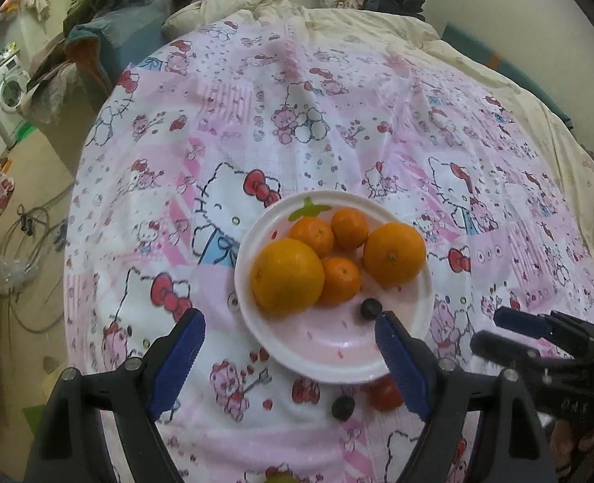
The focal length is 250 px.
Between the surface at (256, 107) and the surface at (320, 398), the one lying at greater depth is the surface at (256, 107).
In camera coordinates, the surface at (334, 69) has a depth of 447 mm.
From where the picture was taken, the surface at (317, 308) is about 231 mm away.
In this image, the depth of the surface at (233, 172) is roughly 283 mm.
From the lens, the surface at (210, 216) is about 243 mm away.
